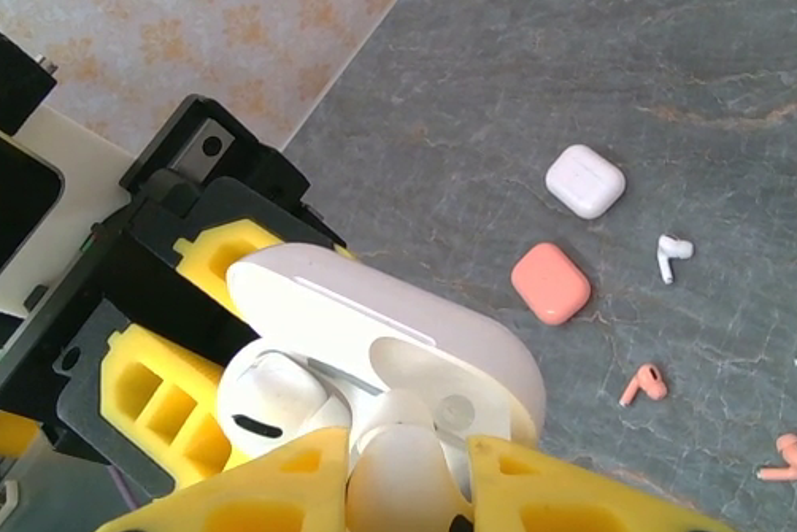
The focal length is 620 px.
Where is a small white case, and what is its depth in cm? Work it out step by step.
Pixel: (585, 180)
Edges: (557, 157), (612, 205)
Size in the image = sqrt((612 - 557)**2 + (205 - 157)**2) = 73 px
True size ~ 5.8 cm
Depth = focal length * true size / size in the image = 620 * 5.8 / 73 = 49.3 cm
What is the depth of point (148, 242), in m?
0.15
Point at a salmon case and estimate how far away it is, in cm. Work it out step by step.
Pixel: (550, 283)
Edges: (523, 256), (579, 312)
Size in the image = sqrt((579 - 523)**2 + (312 - 256)**2) = 79 px
True size ~ 6.0 cm
Depth = focal length * true size / size in the image = 620 * 6.0 / 79 = 47.1 cm
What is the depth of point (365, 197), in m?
0.63
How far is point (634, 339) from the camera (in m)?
0.42
